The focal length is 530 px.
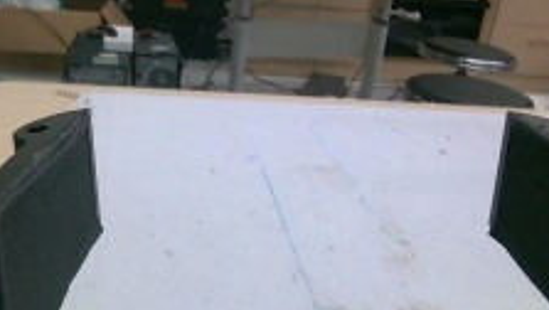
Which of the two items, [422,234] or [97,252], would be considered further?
[422,234]

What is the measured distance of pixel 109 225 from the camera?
0.846ft

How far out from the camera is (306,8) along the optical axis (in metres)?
2.627

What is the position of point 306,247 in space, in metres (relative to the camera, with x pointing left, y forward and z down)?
(-0.015, 0.265, 0.044)

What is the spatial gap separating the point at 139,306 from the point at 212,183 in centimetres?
10.8

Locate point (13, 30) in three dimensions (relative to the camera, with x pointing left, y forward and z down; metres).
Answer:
(1.104, 2.154, -0.525)

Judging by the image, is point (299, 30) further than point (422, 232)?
Yes

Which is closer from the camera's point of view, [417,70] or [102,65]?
[102,65]

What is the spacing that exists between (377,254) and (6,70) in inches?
91.93

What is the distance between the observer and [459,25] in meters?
2.807

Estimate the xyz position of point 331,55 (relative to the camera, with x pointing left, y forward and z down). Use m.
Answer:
(-0.219, 2.084, -0.393)

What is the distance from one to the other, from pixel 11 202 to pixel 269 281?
0.180 m

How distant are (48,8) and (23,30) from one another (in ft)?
0.490

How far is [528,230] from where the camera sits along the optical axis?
95 millimetres

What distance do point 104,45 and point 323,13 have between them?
139.2 centimetres

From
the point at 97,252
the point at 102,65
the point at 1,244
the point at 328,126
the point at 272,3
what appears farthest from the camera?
the point at 272,3

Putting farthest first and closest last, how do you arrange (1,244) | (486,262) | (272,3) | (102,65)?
(272,3) > (102,65) > (486,262) > (1,244)

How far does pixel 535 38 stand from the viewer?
9.303 ft

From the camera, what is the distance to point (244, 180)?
319mm

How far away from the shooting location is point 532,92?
2969 mm

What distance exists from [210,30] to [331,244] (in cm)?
254.0

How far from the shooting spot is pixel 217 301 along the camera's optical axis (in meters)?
0.221

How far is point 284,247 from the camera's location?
0.860ft
